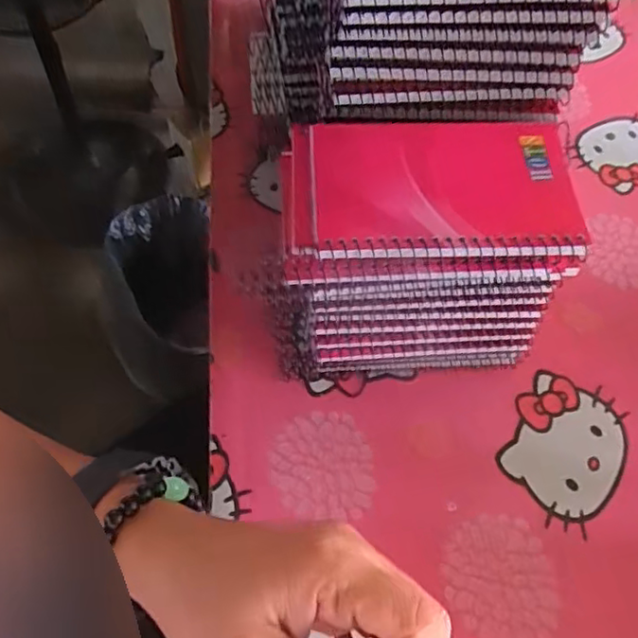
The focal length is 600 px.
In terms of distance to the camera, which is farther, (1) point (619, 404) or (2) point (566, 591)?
(1) point (619, 404)

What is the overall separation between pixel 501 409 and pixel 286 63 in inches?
10.62

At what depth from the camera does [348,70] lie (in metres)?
0.32

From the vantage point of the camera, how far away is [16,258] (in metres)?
1.52

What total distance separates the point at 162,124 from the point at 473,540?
1.55 m

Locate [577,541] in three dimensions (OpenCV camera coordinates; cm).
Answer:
(14.6, 12.6, 33.9)

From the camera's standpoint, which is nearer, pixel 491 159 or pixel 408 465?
pixel 491 159

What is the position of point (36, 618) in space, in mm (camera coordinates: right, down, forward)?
(-147, 156, 314)

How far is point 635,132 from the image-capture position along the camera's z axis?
0.51 metres

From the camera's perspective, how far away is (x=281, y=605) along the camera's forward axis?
200 millimetres

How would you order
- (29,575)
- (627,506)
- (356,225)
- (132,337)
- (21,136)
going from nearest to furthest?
(356,225) < (29,575) < (627,506) < (132,337) < (21,136)

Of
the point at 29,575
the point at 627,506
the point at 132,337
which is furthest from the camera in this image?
the point at 132,337

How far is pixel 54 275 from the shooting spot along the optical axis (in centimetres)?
149.0

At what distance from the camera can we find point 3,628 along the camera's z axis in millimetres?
307

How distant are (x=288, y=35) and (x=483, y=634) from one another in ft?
1.25

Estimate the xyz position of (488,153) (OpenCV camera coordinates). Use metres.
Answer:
(0.088, -0.085, 0.310)

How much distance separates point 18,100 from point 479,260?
4.951 ft

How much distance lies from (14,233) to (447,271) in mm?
1473

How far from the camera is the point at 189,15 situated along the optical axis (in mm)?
890

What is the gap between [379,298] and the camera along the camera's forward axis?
0.32 meters

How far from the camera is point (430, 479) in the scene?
1.164 ft

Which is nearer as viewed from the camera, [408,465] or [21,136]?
[408,465]

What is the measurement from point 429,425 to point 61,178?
52.90 inches
